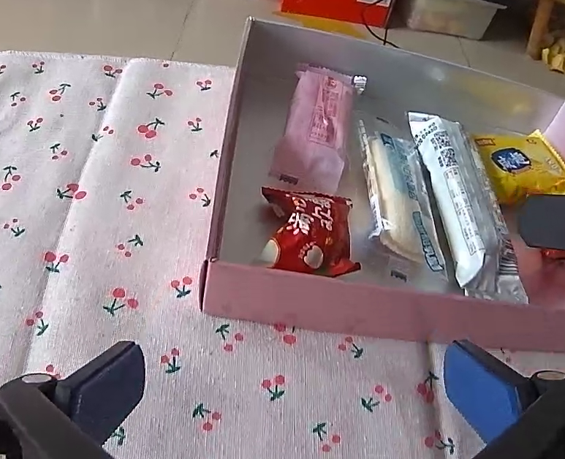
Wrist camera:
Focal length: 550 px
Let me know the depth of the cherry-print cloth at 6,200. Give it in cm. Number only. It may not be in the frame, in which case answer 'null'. 27.1
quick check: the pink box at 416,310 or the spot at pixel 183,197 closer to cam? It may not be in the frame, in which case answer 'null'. pink box at 416,310
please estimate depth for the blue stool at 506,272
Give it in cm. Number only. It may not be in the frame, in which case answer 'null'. null
